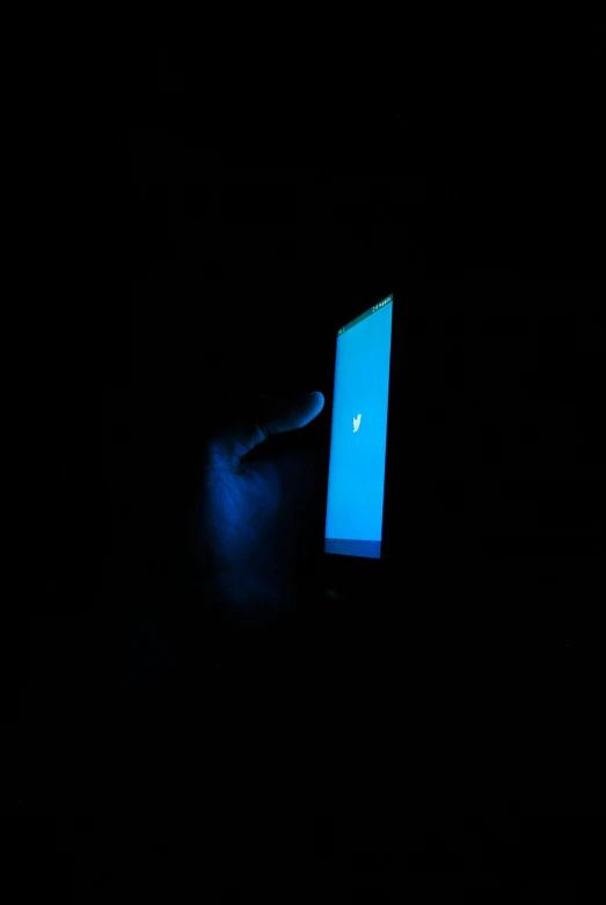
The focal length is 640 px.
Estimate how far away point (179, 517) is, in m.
0.351
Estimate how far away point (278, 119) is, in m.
0.352
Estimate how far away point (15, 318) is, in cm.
41.3
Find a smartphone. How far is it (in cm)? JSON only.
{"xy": [359, 435], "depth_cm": 30.1}
